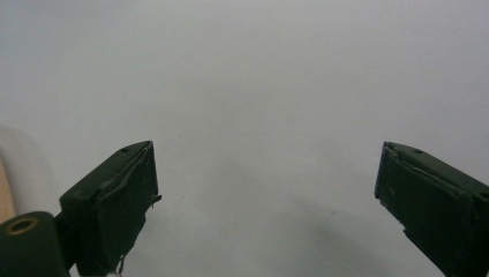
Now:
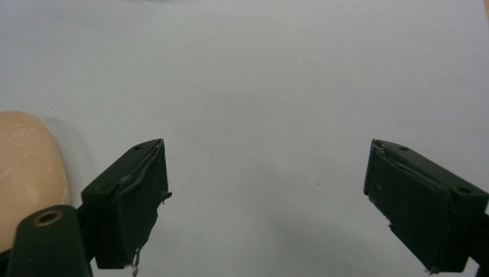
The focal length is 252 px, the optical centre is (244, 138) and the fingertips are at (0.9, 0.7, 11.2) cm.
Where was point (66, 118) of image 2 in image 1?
[22, 126]
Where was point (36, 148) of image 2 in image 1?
out of view
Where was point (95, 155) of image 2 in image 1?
[55, 169]
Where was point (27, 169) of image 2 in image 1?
out of view
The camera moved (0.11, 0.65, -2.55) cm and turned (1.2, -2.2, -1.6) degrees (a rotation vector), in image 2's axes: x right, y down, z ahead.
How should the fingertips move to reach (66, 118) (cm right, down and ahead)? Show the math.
In image 1: (22, 126)
Lens distortion: small
Without the rotation = (22, 126) rotated by (-1.2, 2.2, 1.6) degrees = (39, 126)
Parallax in x = 39 - 66 = -27 px
Pixels from centre = 39 - 244 = -205 px
Depth = (focal length * move right - pixels from centre * move ahead) / parallax = (252 * 0.11 - (-205) * (-2.55)) / (-27) = (27.72 - 522.75) / (-27) = -495.03 / (-27) = 18.3 cm
Right of the camera ~ -13.1 cm
Down from the camera ~ -1.5 cm
From the fingertips = (right, down, depth) - fingertips = (-13.1, -1.5, 18.3) - (0.9, 0.7, 11.2) = (-14.0, -2.2, 7.1) cm
Between the fingers? no
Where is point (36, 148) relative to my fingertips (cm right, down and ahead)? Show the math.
In image 1: out of view, so can't triangulate
Depth by eye ~ 14.0 cm
Right of the camera ~ -11.7 cm
Down from the camera ~ 0.6 cm
From the fingertips = (right, down, depth) - fingertips = (-11.7, 0.6, 14.0) - (0.9, 0.7, 11.2) = (-12.6, -0.1, 2.8) cm
Between the fingers? no
